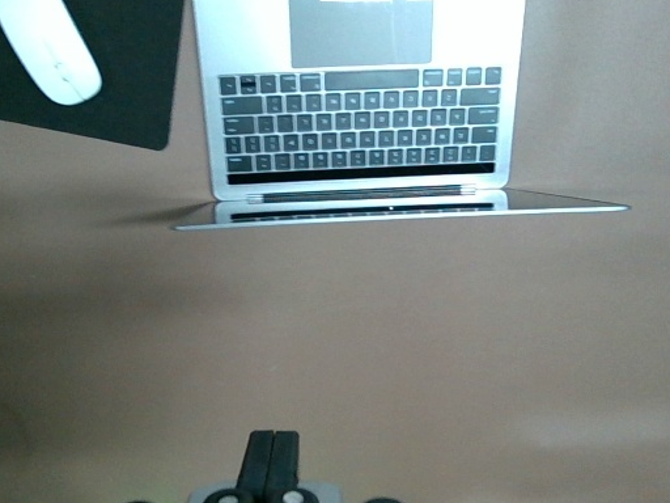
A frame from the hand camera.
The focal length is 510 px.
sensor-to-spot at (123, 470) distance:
60.2 centimetres.
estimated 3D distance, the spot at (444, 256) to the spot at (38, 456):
53.7 centimetres.
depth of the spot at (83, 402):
56.8 centimetres.
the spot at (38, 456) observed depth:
58.4 centimetres.
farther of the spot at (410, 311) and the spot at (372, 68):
The spot at (410, 311).
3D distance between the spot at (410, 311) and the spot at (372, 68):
26.0 centimetres.
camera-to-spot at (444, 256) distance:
56.0 centimetres.
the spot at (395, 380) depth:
60.2 centimetres.
